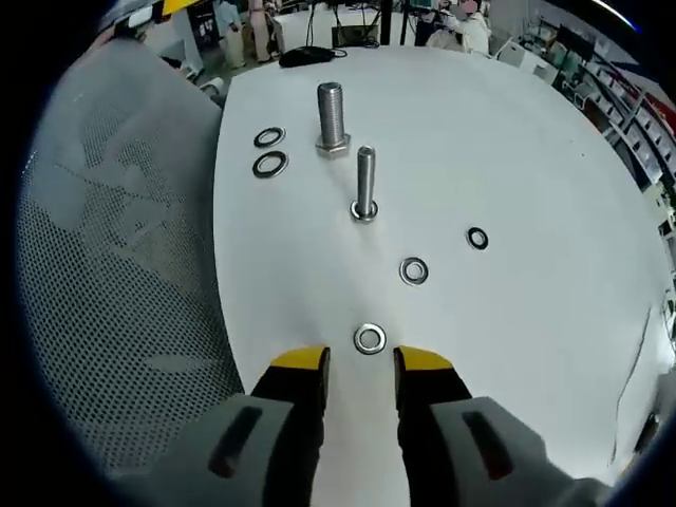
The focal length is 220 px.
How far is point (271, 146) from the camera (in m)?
0.201
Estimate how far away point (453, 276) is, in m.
0.142
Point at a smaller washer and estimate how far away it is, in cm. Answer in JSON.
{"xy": [276, 131], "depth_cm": 21.2}
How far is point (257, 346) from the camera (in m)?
0.123
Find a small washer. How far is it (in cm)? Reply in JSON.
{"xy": [364, 349], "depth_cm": 12.3}
